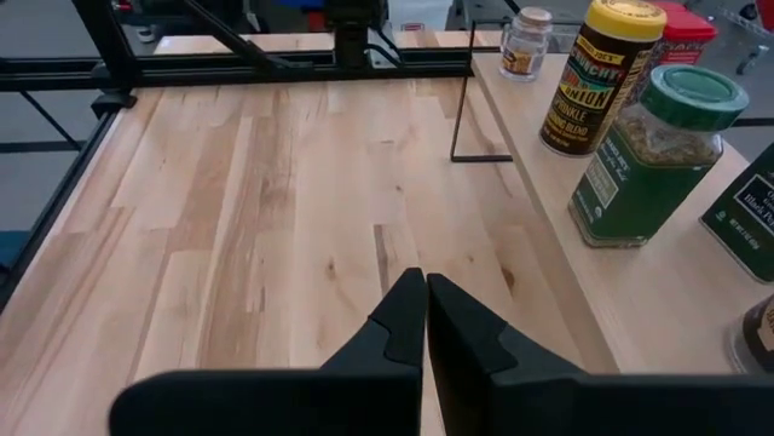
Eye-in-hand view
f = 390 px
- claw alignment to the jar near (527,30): 12.2 centimeters right and 9.6 centimeters up
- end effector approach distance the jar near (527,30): 32.0 centimeters
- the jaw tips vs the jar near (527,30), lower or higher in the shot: lower
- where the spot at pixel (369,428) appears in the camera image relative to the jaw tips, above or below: below
